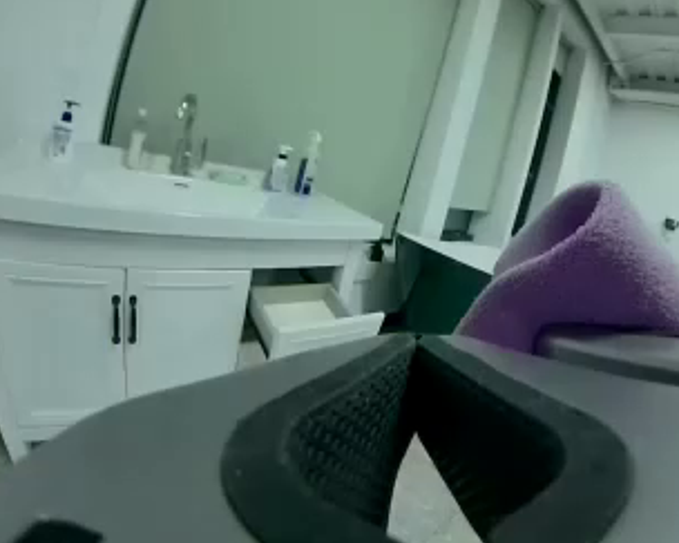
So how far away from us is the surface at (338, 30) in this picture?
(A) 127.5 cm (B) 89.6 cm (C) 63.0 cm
(A)
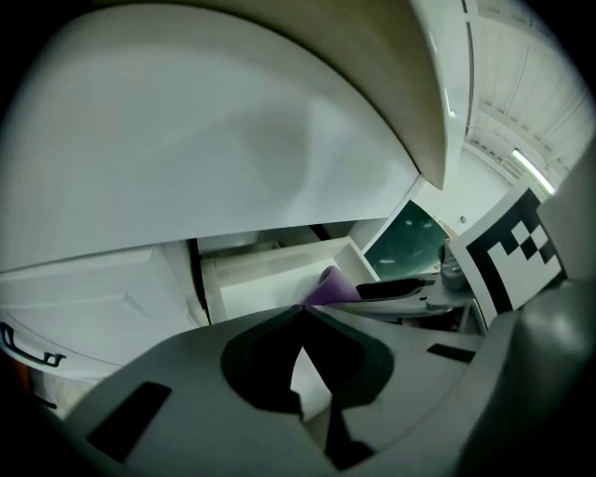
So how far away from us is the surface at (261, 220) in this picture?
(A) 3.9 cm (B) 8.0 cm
(B)
